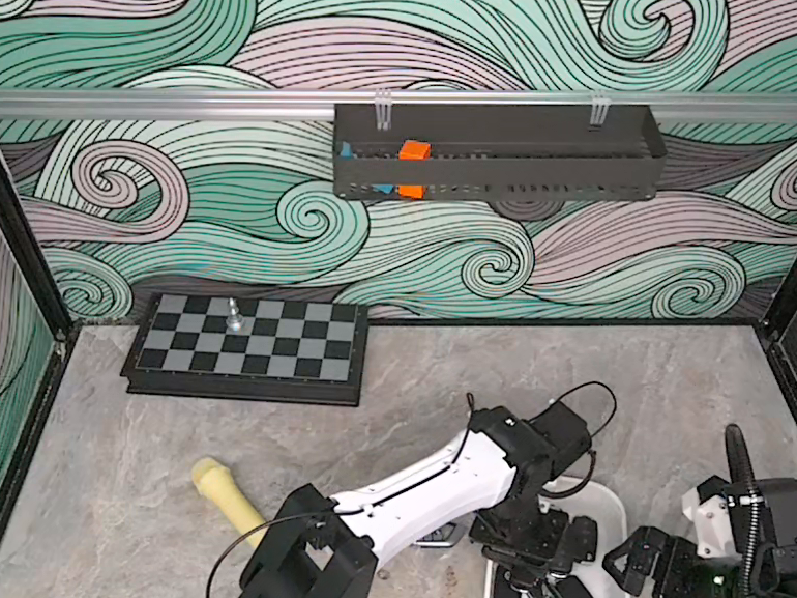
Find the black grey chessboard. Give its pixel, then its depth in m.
(188, 344), 1.155 m
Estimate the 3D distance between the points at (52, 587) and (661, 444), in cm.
84.1
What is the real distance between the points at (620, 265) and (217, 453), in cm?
69.3
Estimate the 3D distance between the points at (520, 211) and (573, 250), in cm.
11.3
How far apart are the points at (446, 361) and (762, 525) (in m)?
0.63
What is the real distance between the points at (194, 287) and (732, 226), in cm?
85.3
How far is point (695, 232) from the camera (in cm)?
115.9
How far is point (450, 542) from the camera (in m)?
0.97
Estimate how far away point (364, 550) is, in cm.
57.7
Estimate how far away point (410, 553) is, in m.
0.97
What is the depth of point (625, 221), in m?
1.14
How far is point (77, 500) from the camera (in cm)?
102.4
